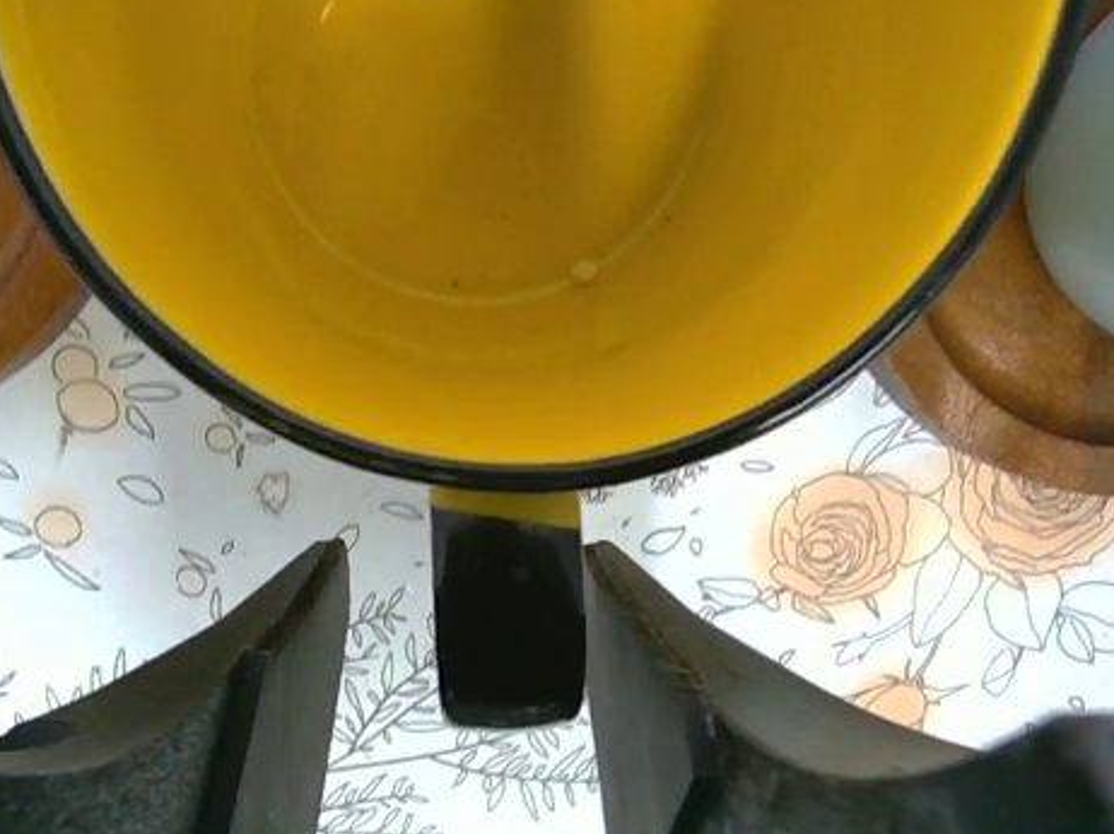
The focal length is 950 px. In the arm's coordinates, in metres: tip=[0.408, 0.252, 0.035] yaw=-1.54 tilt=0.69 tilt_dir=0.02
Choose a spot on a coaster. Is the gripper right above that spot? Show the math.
Coaster: pixel (999, 401)
Where the gripper would land: (462, 564)
Error right in the image ≈ 0.095 m
Error up in the image ≈ 0.024 m
Image right, in the arm's axes = (cos(yaw), sin(yaw)) = (cos(-1.54), sin(-1.54)) = (0.031, -1.000)
Image up, in the arm's axes = (-sin(yaw), cos(yaw)) = (1.000, 0.031)
Move = error right · image right + error up · image up = 0.095 · (0.031, -1.000) + 0.024 · (1.000, 0.031) = (0.027, -0.094) m
New position = tip + move = (0.408, 0.252) + (0.027, -0.094) = (0.435, 0.158) m
Length of the move = √(0.027² + (-0.094)²) = 0.098 m
Lined up (within 0.02 m)? 0.098 ≥ 0.02, so no
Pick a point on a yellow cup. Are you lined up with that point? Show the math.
Yellow cup: pixel (519, 148)
Where the gripper would land: (462, 564)
Error right in the image ≈ 0.010 m
Error up in the image ≈ 0.066 m
Image right, in the arm's axes = (cos(yaw), sin(yaw)) = (cos(-1.54), sin(-1.54)) = (0.031, -1.000)
Image up, in the arm's axes = (-sin(yaw), cos(yaw)) = (1.000, 0.031)
Move = error right · image right + error up · image up = 0.010 · (0.031, -1.000) + 0.066 · (1.000, 0.031) = (0.066, -0.008) m
New position = tip + move = (0.408, 0.252) + (0.066, -0.008) = (0.474, 0.244) m
Length of the move = √(0.066² + (-0.008)²) = 0.066 m
Lined up (within 0.02 m)? 0.066 ≥ 0.02, so no
